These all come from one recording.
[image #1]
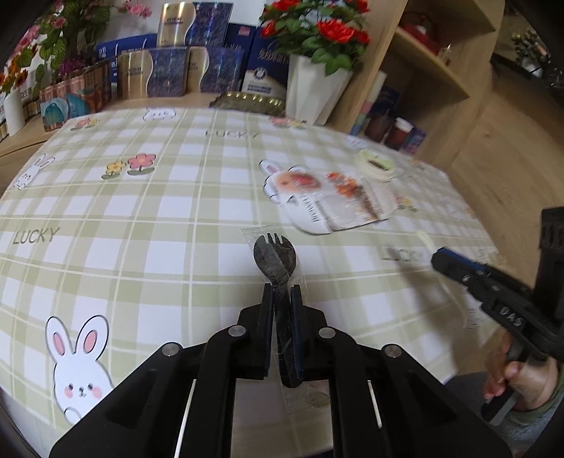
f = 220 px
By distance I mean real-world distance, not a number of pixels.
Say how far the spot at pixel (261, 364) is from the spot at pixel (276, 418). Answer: About 103mm
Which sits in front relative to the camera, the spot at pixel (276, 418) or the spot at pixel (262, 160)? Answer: The spot at pixel (276, 418)
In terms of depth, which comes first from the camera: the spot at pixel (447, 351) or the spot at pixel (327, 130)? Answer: The spot at pixel (447, 351)
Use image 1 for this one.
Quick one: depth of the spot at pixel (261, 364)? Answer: About 61mm
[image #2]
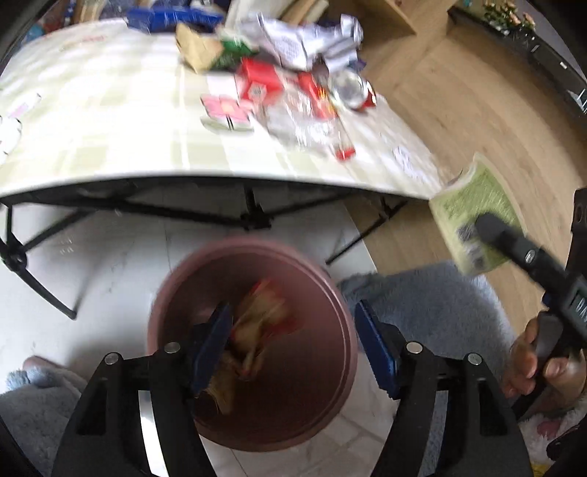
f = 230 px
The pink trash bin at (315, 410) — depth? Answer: About 243mm
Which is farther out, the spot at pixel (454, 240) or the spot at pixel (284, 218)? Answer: The spot at pixel (284, 218)
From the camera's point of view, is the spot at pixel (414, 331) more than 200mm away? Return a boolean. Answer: True
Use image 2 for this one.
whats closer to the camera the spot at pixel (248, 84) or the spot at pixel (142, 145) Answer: The spot at pixel (142, 145)
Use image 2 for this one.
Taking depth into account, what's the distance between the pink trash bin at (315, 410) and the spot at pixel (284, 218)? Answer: About 662mm
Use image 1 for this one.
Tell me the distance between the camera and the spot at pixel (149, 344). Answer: About 122mm
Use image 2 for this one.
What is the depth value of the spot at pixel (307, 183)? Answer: About 140mm
